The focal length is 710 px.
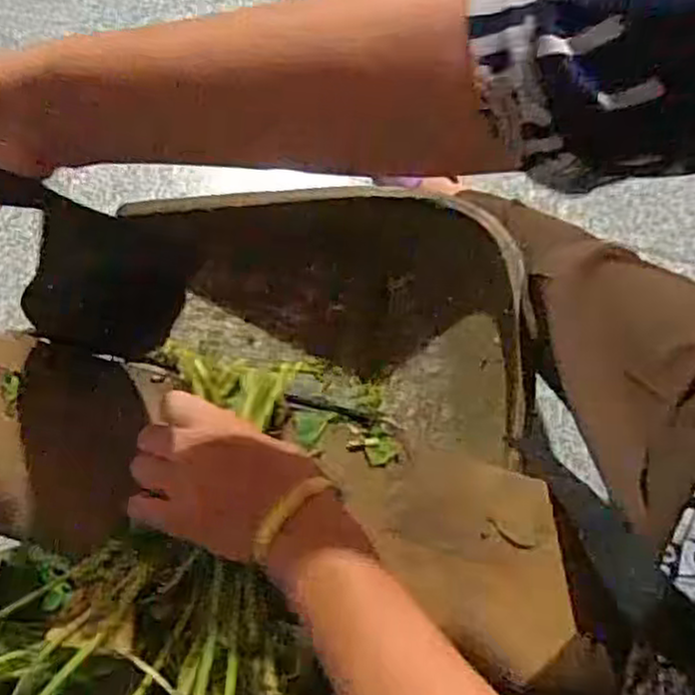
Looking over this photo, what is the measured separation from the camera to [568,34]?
0.25 meters

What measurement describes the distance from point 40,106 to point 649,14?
23.5cm

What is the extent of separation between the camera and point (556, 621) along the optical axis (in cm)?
47.8

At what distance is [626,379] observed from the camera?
1.920ft

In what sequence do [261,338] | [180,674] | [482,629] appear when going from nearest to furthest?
[180,674] → [482,629] → [261,338]

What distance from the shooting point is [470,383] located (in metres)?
0.88

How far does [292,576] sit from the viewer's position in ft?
1.20

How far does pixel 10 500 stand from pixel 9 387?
7.6 cm

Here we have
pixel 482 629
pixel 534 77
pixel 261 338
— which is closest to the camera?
pixel 534 77

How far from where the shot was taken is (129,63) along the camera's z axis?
281 millimetres

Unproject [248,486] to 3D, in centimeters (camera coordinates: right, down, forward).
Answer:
(-5.9, 7.9, 41.1)

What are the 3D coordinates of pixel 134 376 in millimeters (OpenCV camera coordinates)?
(-151, 21, 483)

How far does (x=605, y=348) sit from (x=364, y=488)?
244 mm

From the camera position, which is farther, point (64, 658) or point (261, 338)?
point (261, 338)

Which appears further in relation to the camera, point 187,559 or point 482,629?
point 482,629

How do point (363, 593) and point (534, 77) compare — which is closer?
point (534, 77)

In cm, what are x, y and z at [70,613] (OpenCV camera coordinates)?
(-16.4, 15.6, 41.0)

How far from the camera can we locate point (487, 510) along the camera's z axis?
0.50 m

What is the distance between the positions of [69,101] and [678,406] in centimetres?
45.0

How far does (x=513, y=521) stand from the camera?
49.4 cm

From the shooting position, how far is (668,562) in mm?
461

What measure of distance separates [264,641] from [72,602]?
0.12 m

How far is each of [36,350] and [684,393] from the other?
45.2 cm
